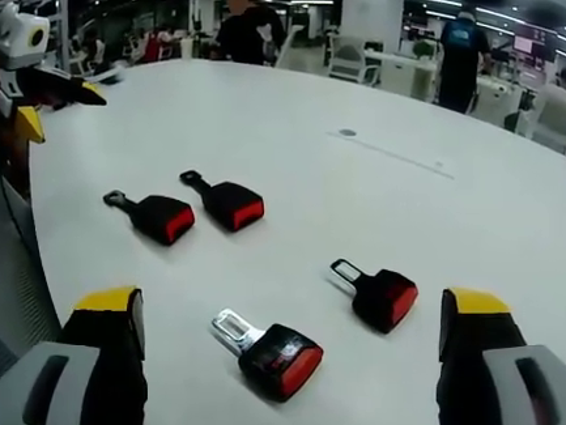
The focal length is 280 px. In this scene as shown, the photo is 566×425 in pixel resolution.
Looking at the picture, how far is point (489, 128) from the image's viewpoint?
0.807m

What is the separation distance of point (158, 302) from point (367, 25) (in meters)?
5.253

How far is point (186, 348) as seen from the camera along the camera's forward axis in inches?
8.05

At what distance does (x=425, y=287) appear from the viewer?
0.265m

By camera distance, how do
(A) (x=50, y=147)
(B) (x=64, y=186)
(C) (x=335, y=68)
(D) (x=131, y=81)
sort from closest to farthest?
(B) (x=64, y=186) < (A) (x=50, y=147) < (D) (x=131, y=81) < (C) (x=335, y=68)

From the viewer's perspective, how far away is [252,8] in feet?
4.600

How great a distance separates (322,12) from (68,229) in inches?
238.79

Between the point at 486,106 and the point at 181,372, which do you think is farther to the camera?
the point at 486,106

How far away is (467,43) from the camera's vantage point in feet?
5.397

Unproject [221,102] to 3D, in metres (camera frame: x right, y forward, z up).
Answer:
(-0.190, 0.788, 0.334)

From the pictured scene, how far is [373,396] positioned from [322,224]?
0.220 m

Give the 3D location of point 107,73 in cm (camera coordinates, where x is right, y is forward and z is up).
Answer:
(-84.3, 100.1, 62.8)

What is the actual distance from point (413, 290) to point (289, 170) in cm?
29.2

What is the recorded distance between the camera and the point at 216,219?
1.126 feet

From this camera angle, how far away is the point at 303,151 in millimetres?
526

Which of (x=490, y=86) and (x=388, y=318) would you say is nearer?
(x=388, y=318)

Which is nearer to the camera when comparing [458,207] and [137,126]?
[458,207]

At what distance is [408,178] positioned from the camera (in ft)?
1.498

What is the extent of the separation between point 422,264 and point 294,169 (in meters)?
0.261

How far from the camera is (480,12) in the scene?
2.980m

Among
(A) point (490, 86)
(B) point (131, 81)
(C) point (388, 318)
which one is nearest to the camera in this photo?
(C) point (388, 318)

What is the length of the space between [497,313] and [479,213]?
38.1cm

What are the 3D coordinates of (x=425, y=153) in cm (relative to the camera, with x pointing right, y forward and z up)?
(32.1, 55.3, 12.3)
